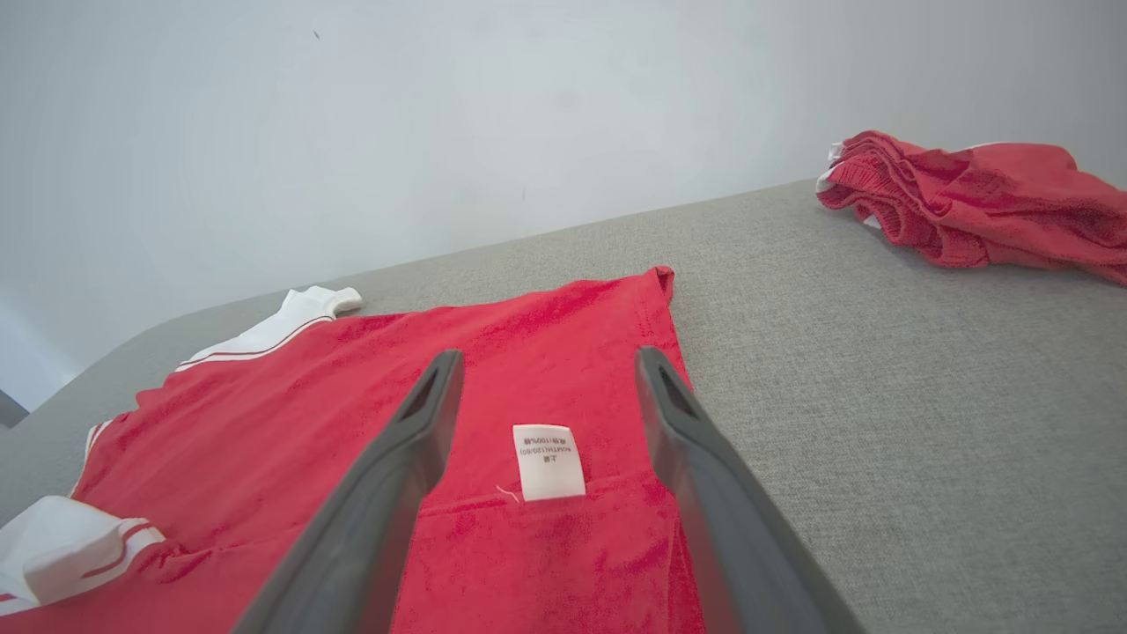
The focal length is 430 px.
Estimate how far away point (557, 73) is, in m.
0.503
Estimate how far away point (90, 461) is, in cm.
28.5
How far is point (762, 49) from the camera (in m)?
0.470
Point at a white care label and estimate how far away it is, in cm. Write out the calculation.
Position in the image: (549, 465)
Edge pixels: (543, 424), (555, 497)
Size in the image = √((555 - 543)² + (497 - 424)²) = 74 px
True size ≈ 3.1 cm
Distance from the camera = focal length · true size / size in the image = 430 · 3.1 / 74 = 18.0 cm
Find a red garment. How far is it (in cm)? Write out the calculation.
Position in the image: (996, 203)
Edge pixels: (969, 266), (981, 146)
Size in the image = √((981 - 969)² + (266 - 146)²) = 121 px
True size ≈ 6.1 cm
Distance from the camera = focal length · true size / size in the image = 430 · 6.1 / 121 = 21.7 cm
